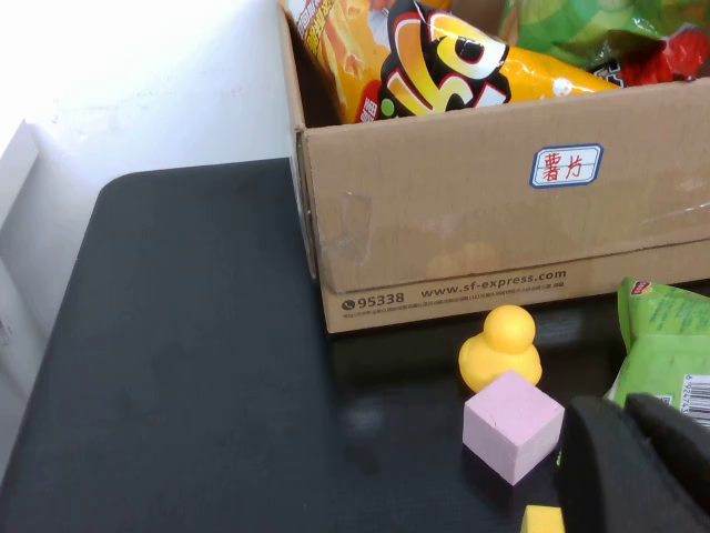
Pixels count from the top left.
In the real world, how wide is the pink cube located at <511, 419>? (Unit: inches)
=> 1.9in
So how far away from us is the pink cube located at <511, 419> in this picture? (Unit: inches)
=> 13.9in
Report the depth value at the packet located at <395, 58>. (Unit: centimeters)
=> 37.8cm
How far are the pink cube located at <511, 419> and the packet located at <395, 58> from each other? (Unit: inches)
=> 8.2in
